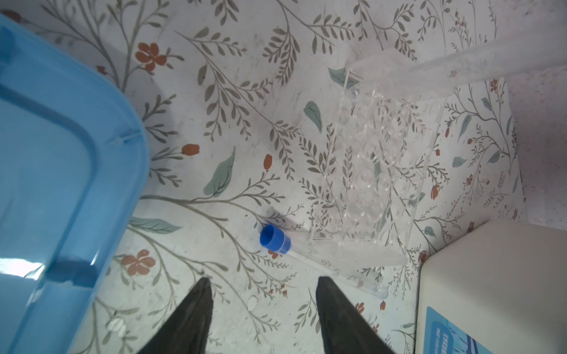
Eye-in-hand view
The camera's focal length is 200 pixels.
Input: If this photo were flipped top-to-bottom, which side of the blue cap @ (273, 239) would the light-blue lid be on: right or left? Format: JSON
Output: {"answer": "left"}
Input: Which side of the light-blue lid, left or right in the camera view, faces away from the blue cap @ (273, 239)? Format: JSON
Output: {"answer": "left"}
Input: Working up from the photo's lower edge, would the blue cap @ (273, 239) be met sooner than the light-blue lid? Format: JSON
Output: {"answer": "yes"}
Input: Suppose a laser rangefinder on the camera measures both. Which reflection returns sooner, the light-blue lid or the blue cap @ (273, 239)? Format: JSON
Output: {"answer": "the light-blue lid"}
